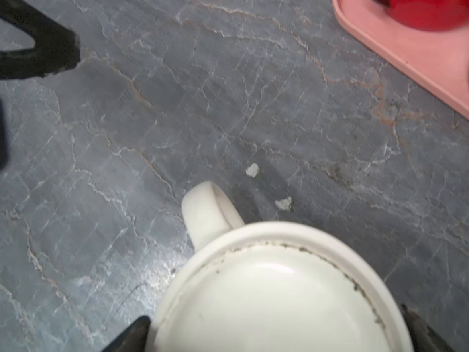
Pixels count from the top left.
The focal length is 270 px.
1. quick one: does the pink tray located at (433, 56) move right or left to get to the mug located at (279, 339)?
left
2. With this view, which vertical direction should the gripper go to line up with the pink tray located at (433, 56)?
up
3. Up or down in the image: which way must the pink tray located at (433, 56) move to reach the mug?
down
